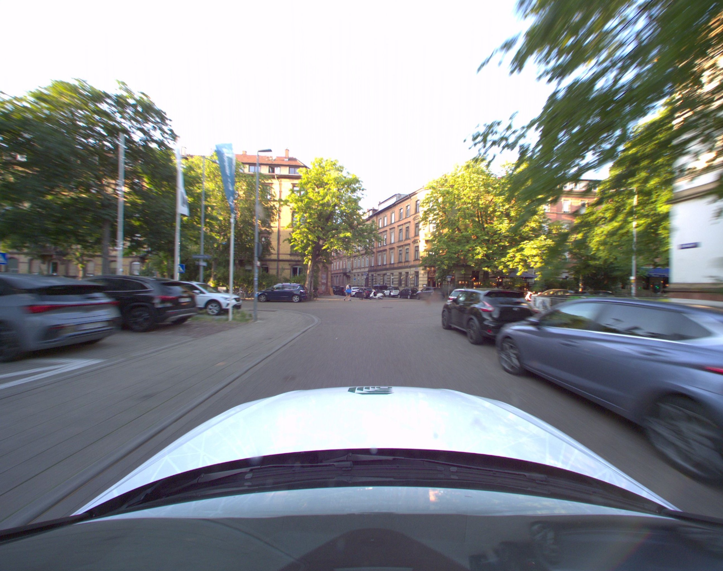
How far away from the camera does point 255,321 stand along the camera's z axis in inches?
421

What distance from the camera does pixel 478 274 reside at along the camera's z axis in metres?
37.7

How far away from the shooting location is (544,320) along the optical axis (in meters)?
4.32

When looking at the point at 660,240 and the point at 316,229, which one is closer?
the point at 660,240

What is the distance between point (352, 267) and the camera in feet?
208

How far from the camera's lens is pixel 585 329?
11.1 feet

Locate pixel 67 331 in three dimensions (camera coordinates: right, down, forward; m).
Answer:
(-5.77, 0.91, 5.21)

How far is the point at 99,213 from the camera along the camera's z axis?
11.7 metres

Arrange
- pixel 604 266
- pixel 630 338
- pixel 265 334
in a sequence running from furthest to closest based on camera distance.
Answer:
pixel 604 266, pixel 265 334, pixel 630 338

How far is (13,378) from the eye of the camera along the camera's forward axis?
4086mm

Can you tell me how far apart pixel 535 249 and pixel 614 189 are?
2341 centimetres

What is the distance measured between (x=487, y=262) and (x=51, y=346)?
28.0 meters

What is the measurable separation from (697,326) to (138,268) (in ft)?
150

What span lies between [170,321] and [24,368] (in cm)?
352

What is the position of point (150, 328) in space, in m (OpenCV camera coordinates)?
(-6.20, 1.25, 7.77)

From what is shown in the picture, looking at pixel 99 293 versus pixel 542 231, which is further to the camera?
pixel 542 231

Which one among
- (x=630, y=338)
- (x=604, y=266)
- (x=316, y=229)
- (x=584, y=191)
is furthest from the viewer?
(x=604, y=266)

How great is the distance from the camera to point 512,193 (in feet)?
12.7

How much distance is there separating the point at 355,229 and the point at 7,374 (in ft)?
74.9

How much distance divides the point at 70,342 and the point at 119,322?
119 cm

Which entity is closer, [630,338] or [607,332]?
[630,338]

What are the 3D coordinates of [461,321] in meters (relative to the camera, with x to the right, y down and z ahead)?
(2.92, 1.14, 8.34)

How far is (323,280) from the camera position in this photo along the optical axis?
121ft
